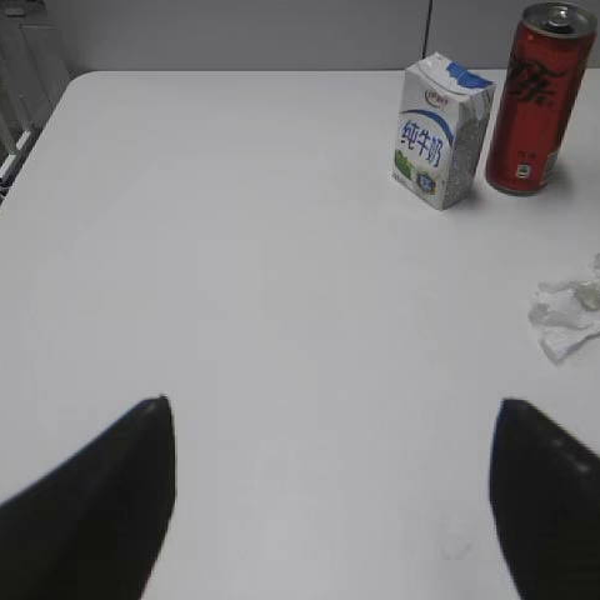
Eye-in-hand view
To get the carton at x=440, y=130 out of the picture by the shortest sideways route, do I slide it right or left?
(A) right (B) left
A
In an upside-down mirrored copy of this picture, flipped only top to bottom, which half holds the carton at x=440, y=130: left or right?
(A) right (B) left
A
